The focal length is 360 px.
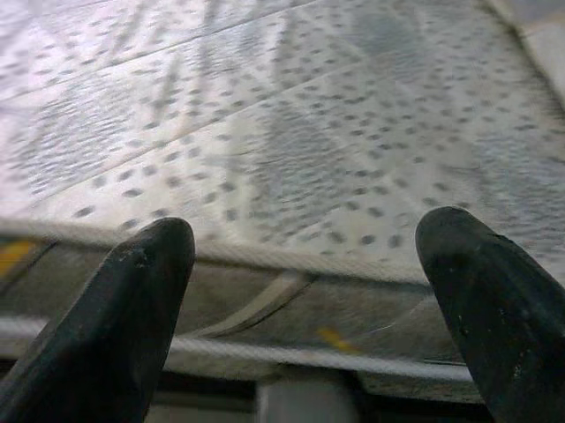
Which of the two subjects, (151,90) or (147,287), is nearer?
(147,287)

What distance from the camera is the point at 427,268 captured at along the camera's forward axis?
95 millimetres

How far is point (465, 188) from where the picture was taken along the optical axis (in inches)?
9.34

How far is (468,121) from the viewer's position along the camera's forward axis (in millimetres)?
280

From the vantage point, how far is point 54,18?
0.320 meters

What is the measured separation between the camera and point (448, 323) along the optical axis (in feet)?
0.279

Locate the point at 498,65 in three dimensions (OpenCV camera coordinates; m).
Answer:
(0.197, -0.135, 0.333)

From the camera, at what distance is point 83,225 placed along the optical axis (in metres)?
0.199

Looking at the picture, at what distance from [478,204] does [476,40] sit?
0.217 metres

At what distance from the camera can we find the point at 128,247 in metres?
0.076

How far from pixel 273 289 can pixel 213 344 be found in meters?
0.064

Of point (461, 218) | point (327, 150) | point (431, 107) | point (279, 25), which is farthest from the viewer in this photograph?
point (279, 25)

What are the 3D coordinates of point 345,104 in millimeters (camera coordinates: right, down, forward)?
(46, -82, 277)

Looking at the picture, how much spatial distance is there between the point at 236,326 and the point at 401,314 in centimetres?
9.6

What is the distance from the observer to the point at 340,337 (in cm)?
21.6

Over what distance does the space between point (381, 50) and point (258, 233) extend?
0.227 m

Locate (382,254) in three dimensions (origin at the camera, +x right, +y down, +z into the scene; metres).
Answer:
(0.054, 0.024, 0.201)

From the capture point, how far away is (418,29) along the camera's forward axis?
1.176ft

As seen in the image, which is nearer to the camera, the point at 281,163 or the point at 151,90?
the point at 281,163

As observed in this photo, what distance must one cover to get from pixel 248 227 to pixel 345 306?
70mm

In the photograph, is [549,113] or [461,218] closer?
[461,218]

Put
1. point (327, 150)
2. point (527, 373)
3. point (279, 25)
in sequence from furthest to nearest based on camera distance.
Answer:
point (279, 25), point (327, 150), point (527, 373)

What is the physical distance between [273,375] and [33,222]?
0.616 ft
